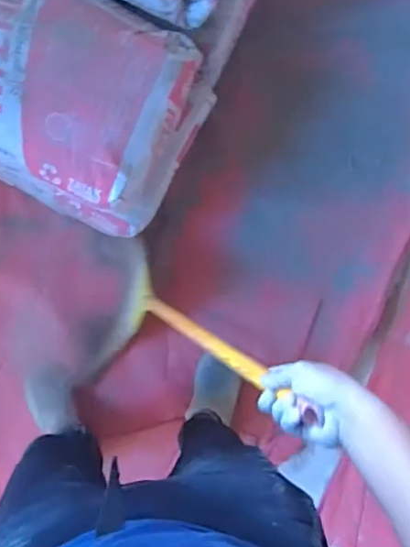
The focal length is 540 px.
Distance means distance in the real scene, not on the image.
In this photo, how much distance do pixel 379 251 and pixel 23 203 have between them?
92.7 cm

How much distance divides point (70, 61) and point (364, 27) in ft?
2.632

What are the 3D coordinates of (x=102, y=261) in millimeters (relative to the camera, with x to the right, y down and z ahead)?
(-264, -32, 1351)

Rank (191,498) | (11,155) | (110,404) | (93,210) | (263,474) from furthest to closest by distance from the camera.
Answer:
1. (110,404)
2. (93,210)
3. (11,155)
4. (263,474)
5. (191,498)

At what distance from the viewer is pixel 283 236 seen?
1430mm

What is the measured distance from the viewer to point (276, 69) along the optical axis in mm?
1375

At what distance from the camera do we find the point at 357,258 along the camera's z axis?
141.4 centimetres

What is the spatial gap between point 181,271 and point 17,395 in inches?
21.12

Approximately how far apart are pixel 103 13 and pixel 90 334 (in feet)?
2.475

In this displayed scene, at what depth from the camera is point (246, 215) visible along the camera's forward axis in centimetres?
143.4

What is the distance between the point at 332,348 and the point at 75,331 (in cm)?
64.6

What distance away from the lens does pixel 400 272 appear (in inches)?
56.11

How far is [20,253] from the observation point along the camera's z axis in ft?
4.555

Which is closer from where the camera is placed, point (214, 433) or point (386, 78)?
point (214, 433)

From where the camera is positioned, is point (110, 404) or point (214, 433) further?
point (110, 404)

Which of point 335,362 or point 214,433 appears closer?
point 214,433

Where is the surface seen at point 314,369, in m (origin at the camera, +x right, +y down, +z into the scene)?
(0.117, 0.103, 0.610)

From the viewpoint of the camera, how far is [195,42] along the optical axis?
1.093 metres

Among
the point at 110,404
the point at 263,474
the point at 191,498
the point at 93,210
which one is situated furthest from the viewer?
the point at 110,404

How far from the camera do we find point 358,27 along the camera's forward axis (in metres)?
1.386

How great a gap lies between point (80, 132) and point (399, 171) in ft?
2.794

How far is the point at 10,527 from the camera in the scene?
24.09 inches

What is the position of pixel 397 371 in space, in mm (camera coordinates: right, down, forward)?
(482, 244, 1436)
